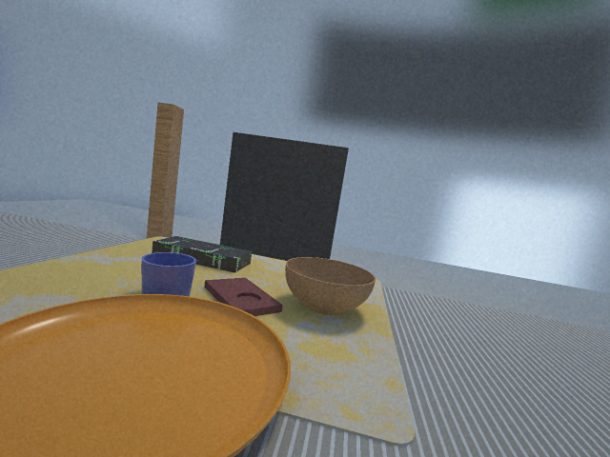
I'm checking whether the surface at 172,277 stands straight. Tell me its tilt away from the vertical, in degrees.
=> About 4°.
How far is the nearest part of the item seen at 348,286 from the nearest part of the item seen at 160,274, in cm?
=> About 11.4 centimetres.
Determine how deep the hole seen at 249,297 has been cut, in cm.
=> About 0.5 centimetres.
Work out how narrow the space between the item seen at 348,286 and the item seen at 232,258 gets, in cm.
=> About 11.0 centimetres.
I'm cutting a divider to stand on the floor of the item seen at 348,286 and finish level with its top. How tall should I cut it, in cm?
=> About 4.7 centimetres.
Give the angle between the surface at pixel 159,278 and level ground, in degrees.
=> About 86°.
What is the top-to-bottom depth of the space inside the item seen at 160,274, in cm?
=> About 4.3 centimetres.
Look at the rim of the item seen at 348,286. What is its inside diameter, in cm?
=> About 12.0 centimetres.
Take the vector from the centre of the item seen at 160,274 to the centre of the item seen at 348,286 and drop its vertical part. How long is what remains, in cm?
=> About 20.6 centimetres.
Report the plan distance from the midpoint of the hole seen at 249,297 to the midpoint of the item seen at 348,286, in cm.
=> About 10.6 centimetres.
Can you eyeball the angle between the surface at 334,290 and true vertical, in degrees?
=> About 6°.
